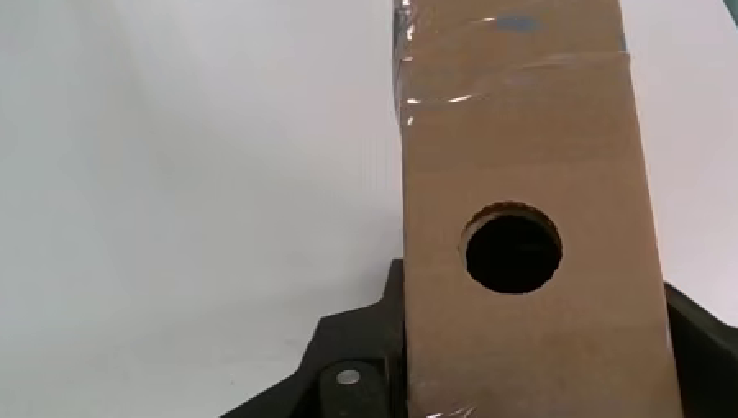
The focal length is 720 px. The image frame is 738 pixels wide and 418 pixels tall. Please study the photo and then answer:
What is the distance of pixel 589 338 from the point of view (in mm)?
119

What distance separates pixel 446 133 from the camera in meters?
0.138

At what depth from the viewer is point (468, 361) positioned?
120 millimetres

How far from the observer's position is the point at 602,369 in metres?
0.117

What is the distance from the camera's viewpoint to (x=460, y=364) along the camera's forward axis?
120mm

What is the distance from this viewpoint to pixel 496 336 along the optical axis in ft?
0.397

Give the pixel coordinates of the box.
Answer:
(530, 284)

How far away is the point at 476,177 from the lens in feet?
0.440

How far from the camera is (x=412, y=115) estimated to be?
14.1 centimetres
